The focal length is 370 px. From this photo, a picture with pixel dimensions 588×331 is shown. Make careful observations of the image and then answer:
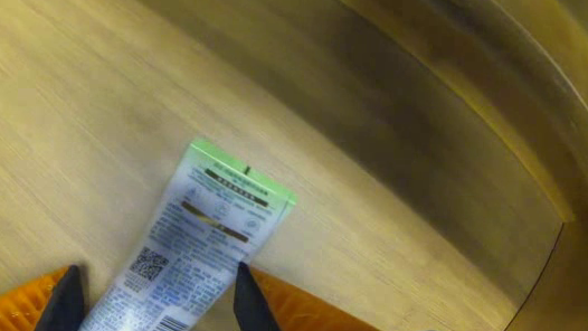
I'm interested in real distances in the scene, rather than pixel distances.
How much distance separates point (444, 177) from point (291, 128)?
9.7 cm

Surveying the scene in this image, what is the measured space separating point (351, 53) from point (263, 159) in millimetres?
89

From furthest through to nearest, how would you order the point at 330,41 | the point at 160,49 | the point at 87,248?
the point at 330,41
the point at 160,49
the point at 87,248

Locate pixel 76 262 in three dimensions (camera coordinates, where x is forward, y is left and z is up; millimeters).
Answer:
(137, 92, -53)

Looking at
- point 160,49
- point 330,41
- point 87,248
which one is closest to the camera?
point 87,248

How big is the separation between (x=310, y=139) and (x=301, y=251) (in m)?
0.06

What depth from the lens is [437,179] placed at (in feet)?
0.66

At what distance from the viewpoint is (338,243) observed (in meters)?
0.18

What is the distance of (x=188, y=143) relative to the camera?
16.3 centimetres

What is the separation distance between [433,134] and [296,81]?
0.290 ft

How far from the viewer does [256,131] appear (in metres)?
0.17

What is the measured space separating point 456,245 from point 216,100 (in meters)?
0.17

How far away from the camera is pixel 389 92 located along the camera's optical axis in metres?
0.20

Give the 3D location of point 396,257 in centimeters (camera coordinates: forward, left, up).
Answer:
(18.4, -5.7, -5.5)

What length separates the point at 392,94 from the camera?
0.663 feet

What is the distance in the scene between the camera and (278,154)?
176mm

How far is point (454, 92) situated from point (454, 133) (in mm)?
31

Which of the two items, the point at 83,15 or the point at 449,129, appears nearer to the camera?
the point at 83,15

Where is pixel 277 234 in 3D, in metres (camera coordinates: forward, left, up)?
(0.168, 0.006, -0.036)

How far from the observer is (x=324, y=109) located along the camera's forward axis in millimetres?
189

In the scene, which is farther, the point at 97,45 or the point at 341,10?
the point at 341,10

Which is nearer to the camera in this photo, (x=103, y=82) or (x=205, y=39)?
(x=103, y=82)

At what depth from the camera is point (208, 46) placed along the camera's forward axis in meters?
0.18
